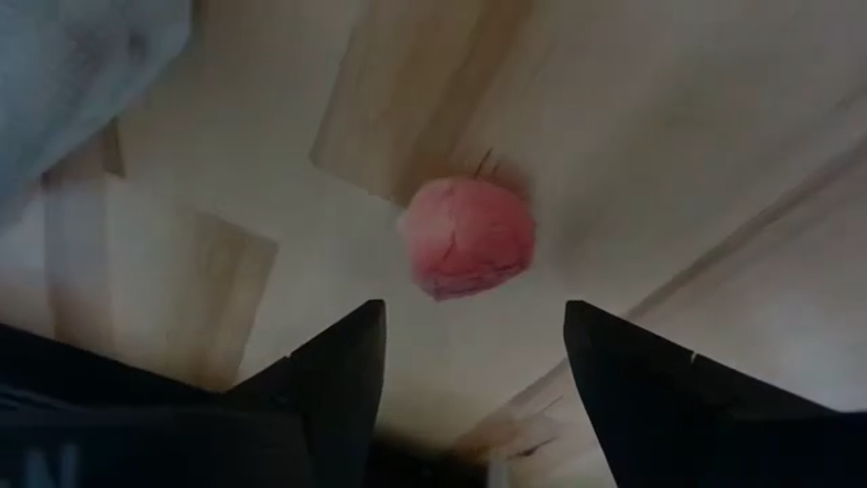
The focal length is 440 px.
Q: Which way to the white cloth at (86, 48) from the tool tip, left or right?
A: left
